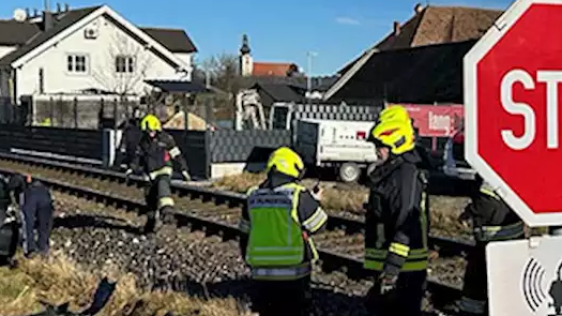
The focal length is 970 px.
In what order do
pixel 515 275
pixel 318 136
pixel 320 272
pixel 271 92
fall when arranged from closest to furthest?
pixel 515 275, pixel 320 272, pixel 318 136, pixel 271 92

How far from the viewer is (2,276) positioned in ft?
42.5

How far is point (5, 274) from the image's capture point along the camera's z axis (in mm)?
13141

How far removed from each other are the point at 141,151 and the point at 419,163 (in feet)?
34.3

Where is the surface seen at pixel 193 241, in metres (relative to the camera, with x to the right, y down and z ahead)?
(-1.35, 1.32, 15.81)

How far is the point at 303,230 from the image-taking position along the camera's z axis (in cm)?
724

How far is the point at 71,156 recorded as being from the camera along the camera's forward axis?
1424 inches

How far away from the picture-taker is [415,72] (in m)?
54.0

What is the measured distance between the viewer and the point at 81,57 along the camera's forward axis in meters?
69.1

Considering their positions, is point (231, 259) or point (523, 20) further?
point (231, 259)

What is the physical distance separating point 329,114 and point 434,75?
1902 cm

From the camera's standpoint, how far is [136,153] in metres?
19.2

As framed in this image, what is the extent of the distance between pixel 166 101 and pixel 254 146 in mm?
18792

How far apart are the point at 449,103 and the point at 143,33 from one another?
32.3 meters

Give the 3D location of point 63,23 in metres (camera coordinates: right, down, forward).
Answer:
(-14.94, -9.45, 70.99)

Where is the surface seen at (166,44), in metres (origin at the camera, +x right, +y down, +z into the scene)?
(-9.17, -9.28, 81.66)

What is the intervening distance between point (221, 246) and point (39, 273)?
3.03m

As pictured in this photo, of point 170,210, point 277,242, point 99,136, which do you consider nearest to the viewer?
point 277,242

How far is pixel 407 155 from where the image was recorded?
22.6 ft

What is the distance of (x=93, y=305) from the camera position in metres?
9.24

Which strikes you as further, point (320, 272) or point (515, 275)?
point (320, 272)

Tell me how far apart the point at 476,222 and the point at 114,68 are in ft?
212

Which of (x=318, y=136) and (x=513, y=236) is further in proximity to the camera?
(x=318, y=136)
